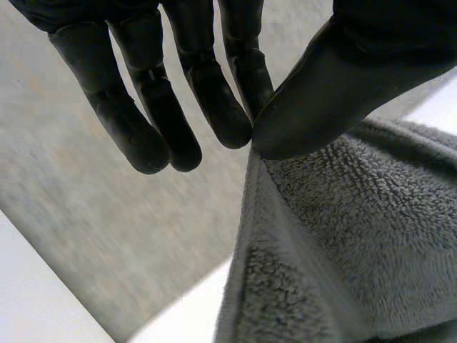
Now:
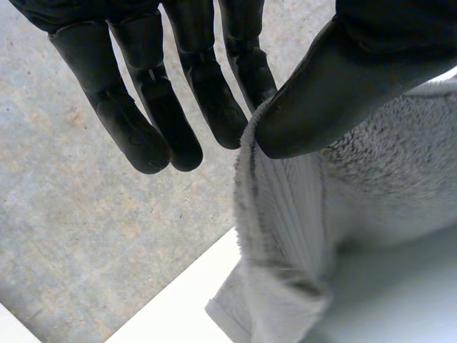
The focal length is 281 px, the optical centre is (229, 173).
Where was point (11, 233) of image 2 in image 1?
[73, 227]
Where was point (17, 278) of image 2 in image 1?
[77, 265]
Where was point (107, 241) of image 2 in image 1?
[150, 239]
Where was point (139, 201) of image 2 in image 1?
[178, 204]
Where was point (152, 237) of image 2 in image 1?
[189, 237]
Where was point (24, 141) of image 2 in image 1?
[83, 148]
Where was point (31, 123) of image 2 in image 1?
[89, 133]
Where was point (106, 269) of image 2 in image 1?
[149, 263]
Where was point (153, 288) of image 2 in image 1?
[189, 282]
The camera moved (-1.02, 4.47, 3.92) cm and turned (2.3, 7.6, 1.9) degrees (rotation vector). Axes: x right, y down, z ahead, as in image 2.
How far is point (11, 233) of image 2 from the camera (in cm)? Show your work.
Match in image 1: (73, 227)
Lens distortion: small
With the camera's turn undone = (73, 227) rotated by (-2.3, -7.6, -1.9) degrees = (21, 251)
Parallax in y = 251 - 233 = 18 px
Pixels from centre = 251 - 173 = 78 px
Depth = (focal length * move down - pixels from centre * move ahead) / parallax = (281 * 4.47 - 78 * 3.92) / 18 = (1256.07 - 305.76) / 18 = 950.31 / 18 = 52.8 cm
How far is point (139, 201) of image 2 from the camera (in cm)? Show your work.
Match in image 1: (178, 204)
Lens distortion: small
With the camera's turn undone = (178, 204) rotated by (-2.3, -7.6, -1.9) degrees = (139, 219)
Parallax in y = 219 - 201 = 18 px
Pixels from centre = 219 - 173 = 46 px
Depth = (focal length * move down - pixels from centre * move ahead) / parallax = (281 * 4.47 - 46 * 3.92) / 18 = (1256.07 - 180.32) / 18 = 1075.75 / 18 = 59.8 cm
